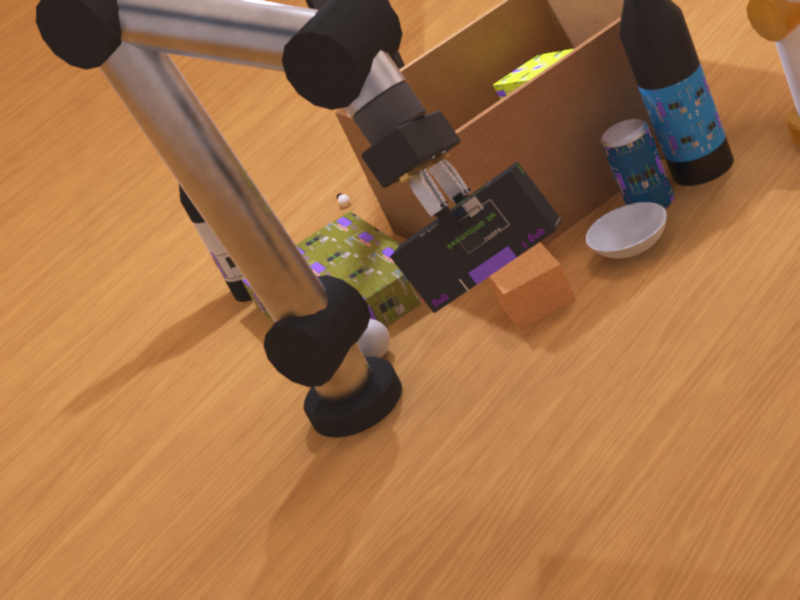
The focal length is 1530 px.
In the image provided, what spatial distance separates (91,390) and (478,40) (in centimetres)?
79.9

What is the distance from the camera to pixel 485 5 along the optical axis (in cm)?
302.6

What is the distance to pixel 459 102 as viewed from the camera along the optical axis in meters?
2.35

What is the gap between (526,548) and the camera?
1619 mm

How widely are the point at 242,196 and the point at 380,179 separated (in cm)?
23.4

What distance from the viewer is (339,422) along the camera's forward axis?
6.320 ft

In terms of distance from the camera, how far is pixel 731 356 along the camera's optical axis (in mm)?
1749

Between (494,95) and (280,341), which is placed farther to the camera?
(494,95)

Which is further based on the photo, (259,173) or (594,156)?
(259,173)

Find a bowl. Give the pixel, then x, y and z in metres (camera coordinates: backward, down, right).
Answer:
[627, 230], at (-2.065, -0.094, 0.307)

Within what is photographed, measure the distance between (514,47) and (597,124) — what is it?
0.998 feet

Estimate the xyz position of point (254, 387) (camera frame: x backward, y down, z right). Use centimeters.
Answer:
(-214.4, 12.3, -20.4)

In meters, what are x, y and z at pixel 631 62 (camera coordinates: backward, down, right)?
(-2.037, -0.316, 0.308)

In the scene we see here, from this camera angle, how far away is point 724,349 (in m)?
1.76

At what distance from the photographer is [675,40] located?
2.00m

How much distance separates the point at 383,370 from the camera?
6.457ft

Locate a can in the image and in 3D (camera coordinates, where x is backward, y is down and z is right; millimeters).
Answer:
[637,163], at (-2038, -182, 316)

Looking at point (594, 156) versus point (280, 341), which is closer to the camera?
point (280, 341)

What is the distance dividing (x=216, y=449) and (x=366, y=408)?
0.814 feet
